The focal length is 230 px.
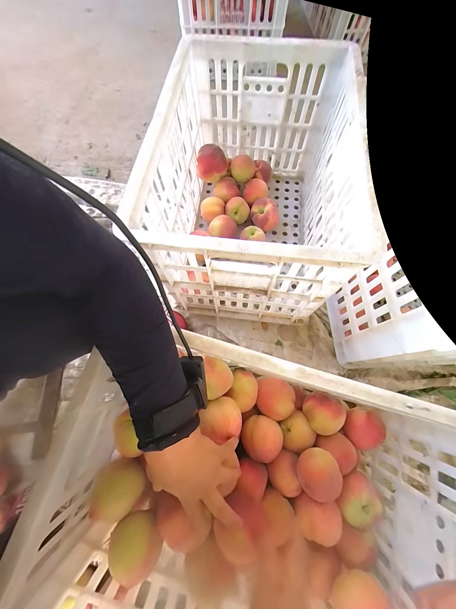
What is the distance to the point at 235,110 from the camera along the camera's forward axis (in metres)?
0.599

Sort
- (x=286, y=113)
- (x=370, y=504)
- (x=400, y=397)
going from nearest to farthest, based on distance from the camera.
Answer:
(x=400, y=397), (x=370, y=504), (x=286, y=113)

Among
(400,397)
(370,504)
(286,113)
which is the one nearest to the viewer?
(400,397)

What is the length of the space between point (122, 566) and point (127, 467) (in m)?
0.107

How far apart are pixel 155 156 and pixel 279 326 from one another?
1.475ft

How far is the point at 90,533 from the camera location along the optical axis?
362mm

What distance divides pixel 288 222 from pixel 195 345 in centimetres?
53.1

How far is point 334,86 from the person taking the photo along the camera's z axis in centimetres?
50.3

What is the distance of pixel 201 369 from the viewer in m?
0.280

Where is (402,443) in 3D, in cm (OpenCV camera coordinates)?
(29.5, 23.4, 38.3)

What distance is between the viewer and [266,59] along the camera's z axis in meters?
0.491

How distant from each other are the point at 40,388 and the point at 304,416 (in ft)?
1.974

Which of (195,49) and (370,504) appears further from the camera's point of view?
(195,49)

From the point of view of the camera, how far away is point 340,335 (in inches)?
21.48

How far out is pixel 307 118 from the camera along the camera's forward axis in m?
0.574

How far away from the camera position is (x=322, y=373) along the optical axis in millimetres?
277

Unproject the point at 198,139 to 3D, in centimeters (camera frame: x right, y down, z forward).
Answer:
(-8.2, -45.4, 62.6)

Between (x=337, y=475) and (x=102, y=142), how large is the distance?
3.615ft

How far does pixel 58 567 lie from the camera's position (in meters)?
0.294

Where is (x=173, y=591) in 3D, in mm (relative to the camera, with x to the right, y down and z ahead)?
(-76, 398, 315)

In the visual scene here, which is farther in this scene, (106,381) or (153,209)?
(153,209)

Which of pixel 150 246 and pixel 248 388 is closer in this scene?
pixel 150 246

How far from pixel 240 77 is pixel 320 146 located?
243 mm
